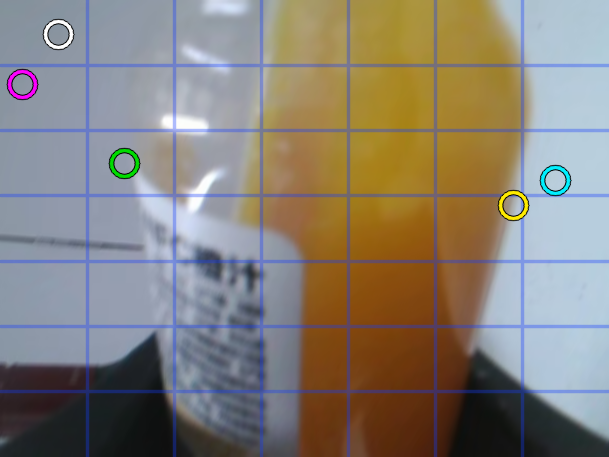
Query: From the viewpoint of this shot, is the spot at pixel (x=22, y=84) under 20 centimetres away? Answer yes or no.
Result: no
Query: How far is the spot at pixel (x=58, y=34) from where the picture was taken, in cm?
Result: 36.2 centimetres
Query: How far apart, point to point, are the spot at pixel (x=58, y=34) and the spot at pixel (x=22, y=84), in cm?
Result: 4.4 centimetres
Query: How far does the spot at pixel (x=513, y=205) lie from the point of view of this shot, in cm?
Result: 22.4 centimetres
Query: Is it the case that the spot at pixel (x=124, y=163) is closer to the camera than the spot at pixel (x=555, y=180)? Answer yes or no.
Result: no
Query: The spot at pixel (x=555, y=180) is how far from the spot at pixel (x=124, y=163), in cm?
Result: 29.7 centimetres
